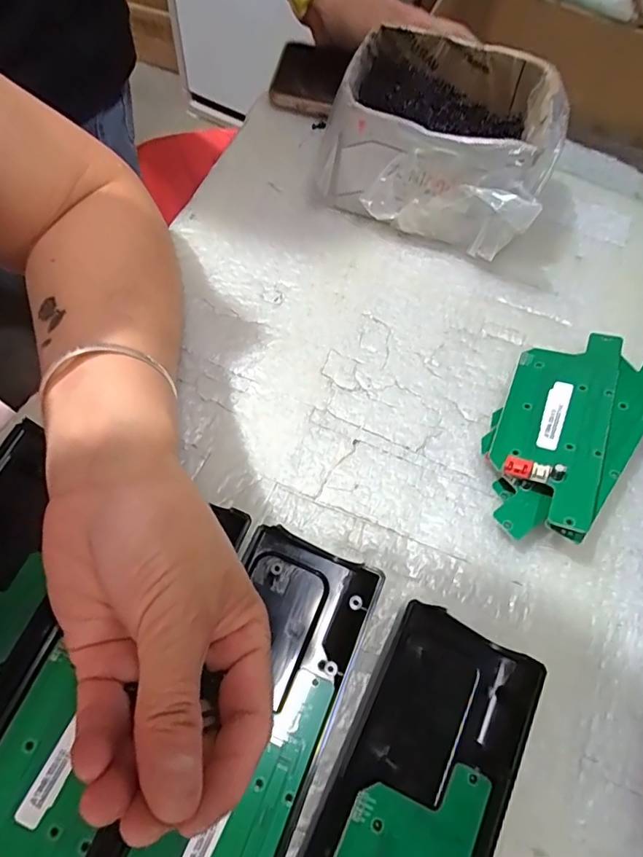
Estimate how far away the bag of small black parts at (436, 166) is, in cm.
33.6
